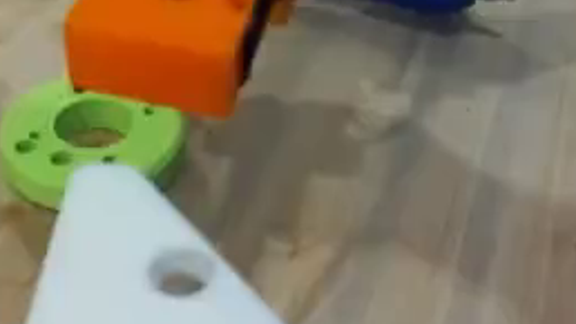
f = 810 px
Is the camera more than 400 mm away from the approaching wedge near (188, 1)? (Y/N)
N

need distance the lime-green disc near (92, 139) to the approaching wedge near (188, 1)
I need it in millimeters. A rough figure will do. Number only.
246

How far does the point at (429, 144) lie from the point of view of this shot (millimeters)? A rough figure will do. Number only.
441

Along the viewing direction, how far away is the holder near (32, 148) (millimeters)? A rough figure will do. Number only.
385

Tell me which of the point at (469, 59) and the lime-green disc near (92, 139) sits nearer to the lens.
lime-green disc near (92, 139)

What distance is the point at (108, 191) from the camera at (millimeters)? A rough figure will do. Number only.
149

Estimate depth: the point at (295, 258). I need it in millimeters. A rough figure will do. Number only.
374

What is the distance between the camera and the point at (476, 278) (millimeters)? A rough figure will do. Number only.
374

